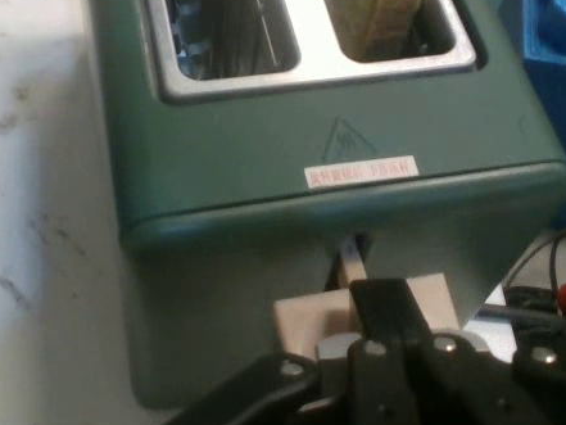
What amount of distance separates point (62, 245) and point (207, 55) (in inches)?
4.36

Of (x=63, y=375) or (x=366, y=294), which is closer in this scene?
(x=366, y=294)

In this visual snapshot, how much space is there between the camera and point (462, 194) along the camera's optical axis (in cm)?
21.3

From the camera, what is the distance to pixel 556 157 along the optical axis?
219 millimetres

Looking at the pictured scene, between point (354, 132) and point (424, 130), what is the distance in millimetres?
20

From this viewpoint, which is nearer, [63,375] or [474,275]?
[474,275]

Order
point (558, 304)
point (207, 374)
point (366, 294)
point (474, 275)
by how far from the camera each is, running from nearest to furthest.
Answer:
point (366, 294)
point (474, 275)
point (207, 374)
point (558, 304)

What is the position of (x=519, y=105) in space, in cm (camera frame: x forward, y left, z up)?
(22.6, -6.7, 3.0)

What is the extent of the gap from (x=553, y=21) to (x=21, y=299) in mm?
638

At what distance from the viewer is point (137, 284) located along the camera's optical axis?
0.692 ft

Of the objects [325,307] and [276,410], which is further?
[325,307]

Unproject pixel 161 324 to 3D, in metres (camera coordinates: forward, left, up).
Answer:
(0.236, 0.037, -0.034)

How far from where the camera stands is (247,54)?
289 millimetres

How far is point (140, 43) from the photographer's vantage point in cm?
21.7

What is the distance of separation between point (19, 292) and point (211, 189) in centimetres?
18.1

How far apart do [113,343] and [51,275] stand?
4.4 cm

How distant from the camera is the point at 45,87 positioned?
0.40 meters

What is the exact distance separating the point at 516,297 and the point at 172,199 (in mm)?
682

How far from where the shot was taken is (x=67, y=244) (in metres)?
0.36

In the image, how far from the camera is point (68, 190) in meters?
0.37

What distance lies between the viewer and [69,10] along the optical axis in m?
0.43

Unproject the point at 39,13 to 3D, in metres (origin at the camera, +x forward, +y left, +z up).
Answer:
(0.427, 0.136, 0.111)

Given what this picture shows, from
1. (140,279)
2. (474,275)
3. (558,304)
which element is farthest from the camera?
(558,304)
